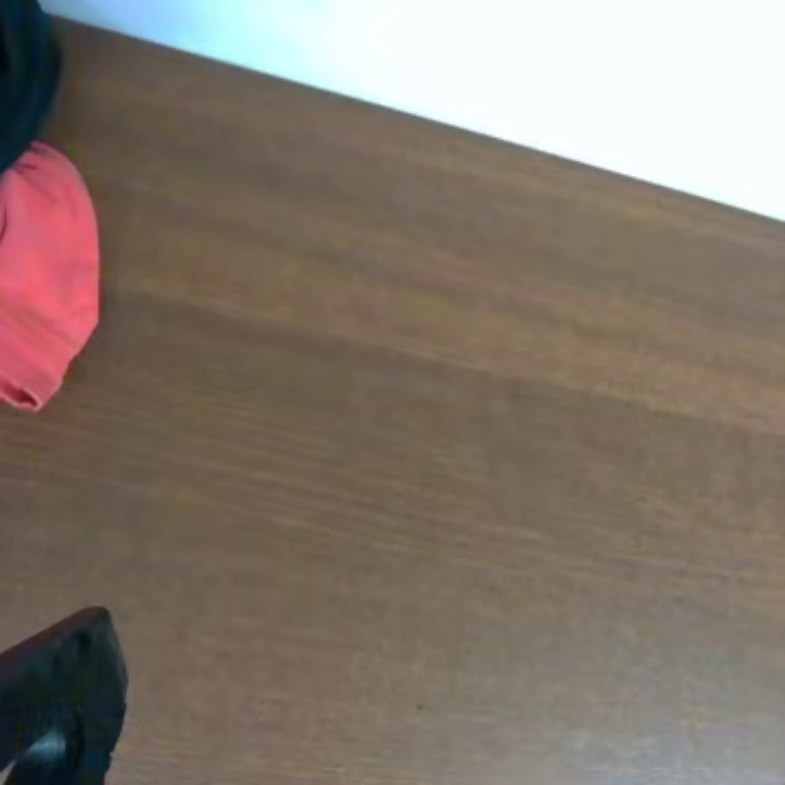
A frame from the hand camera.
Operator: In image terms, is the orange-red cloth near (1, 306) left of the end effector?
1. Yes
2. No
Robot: 1
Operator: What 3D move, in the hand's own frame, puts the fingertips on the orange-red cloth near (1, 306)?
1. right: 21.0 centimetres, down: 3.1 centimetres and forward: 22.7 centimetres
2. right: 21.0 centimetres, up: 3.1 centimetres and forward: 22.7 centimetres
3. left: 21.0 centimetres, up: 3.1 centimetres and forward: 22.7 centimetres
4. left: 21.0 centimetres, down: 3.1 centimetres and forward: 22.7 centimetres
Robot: 4
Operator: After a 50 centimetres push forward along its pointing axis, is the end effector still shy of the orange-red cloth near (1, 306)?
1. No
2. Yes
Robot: 1
